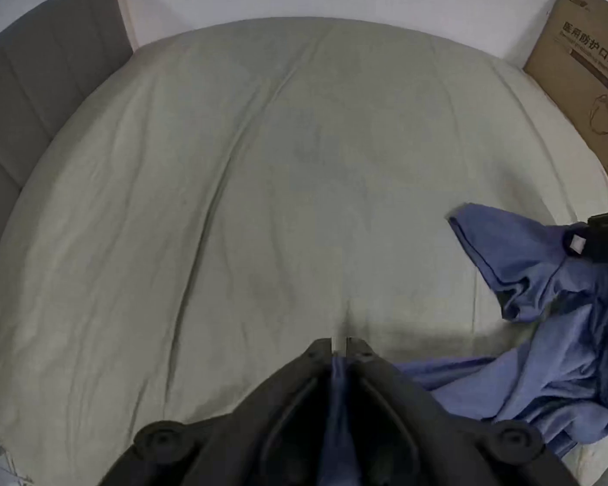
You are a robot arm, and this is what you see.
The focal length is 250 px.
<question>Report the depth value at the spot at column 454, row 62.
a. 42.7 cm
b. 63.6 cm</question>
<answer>a</answer>
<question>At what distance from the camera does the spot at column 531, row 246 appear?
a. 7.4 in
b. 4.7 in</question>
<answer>a</answer>
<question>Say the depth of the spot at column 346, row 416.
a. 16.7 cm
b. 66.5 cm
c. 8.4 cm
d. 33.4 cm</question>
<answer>c</answer>
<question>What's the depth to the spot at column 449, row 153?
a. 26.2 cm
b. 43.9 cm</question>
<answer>a</answer>
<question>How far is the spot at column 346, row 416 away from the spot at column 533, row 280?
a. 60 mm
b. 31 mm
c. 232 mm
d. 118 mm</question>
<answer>c</answer>
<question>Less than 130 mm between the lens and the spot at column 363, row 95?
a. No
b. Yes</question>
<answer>a</answer>
